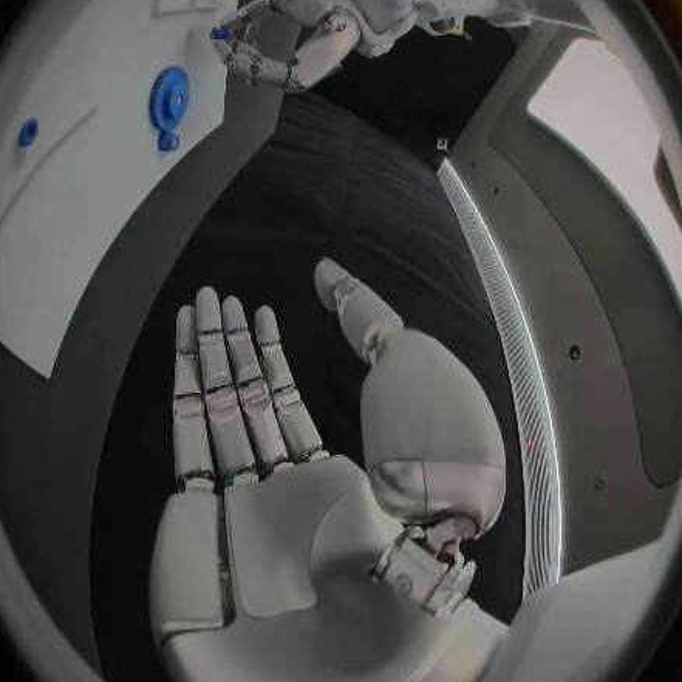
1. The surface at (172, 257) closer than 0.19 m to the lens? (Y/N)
N
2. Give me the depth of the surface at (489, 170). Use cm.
166.6 cm
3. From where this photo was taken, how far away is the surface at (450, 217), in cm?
206.1 cm
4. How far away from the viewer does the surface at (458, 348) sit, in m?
1.123 m
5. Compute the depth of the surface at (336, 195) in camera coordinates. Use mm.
1153 mm
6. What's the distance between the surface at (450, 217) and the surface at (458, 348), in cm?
162.0 cm
